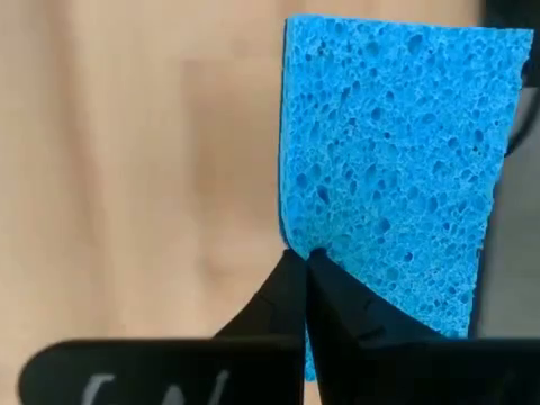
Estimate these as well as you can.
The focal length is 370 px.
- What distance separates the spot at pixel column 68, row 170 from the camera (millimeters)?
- About 172 mm
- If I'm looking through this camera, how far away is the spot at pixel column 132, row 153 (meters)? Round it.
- About 0.18 m
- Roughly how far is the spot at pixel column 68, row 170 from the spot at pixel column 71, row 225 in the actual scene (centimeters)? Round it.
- About 3 cm
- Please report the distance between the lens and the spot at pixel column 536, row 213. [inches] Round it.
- About 8 in
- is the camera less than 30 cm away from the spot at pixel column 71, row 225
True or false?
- True
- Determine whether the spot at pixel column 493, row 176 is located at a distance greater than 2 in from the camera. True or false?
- True
